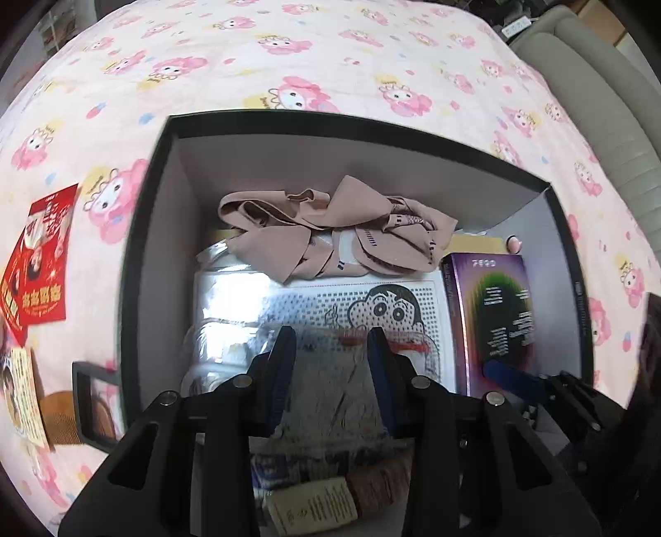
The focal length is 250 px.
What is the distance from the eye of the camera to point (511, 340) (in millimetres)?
172

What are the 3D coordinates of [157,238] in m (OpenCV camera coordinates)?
(-0.078, -0.015, 0.096)

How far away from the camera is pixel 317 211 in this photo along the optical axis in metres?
0.17

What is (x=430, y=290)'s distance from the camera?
0.556 feet

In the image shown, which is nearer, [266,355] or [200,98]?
[266,355]

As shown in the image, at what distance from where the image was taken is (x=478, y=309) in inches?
6.80

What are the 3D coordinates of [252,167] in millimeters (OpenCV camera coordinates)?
(-45, -61, 138)

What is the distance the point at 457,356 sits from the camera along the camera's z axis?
160 millimetres

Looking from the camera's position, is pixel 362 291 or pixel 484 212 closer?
pixel 362 291

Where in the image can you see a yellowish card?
(21, 397)

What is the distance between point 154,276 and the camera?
94 mm

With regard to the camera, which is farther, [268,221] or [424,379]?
[268,221]

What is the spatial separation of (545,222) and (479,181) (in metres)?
0.09

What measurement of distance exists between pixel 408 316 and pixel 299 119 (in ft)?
0.44

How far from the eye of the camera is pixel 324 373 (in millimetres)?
133

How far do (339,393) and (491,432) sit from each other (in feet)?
0.30

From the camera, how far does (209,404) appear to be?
70 mm

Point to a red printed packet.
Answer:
[41,264]

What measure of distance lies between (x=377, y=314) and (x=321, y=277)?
41mm
